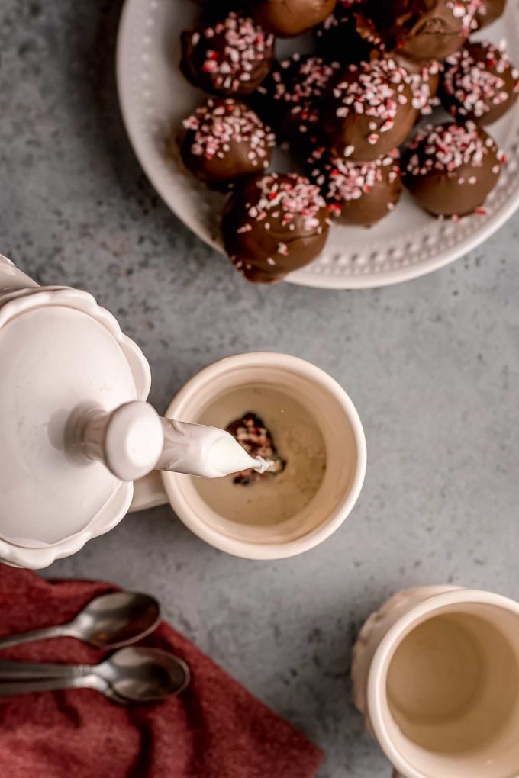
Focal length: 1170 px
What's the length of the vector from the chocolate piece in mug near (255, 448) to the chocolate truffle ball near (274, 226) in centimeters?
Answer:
I get 10.2 cm.
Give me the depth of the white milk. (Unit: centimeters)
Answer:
Roughly 54.6 cm.
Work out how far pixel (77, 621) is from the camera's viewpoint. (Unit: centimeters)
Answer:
The depth is 56.4 cm.
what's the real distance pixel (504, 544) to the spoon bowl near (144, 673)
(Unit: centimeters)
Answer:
Straight line: 19.1 cm.
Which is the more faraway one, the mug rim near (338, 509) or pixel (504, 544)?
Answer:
Looks like pixel (504, 544).
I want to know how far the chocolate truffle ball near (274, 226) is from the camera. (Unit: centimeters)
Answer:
The depth is 51.6 cm.
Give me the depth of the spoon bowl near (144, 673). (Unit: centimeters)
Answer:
Depth: 56.5 cm.
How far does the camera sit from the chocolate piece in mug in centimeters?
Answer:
Close to 54.1 cm.
